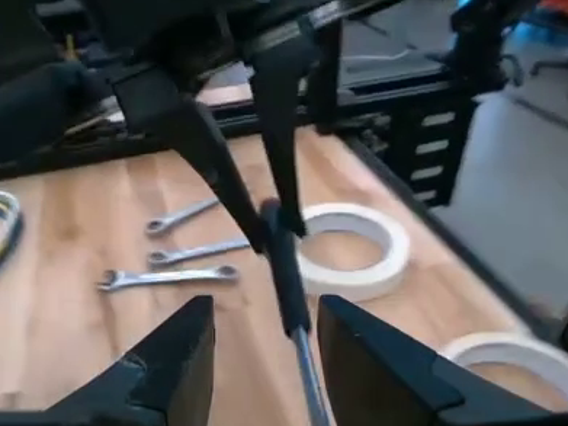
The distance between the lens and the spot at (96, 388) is 6.0 cm.
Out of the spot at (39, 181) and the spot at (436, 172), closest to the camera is the spot at (39, 181).
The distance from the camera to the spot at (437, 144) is 71.4 cm.
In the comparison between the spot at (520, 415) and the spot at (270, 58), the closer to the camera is the spot at (520, 415).
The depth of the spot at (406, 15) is 396.5 cm.
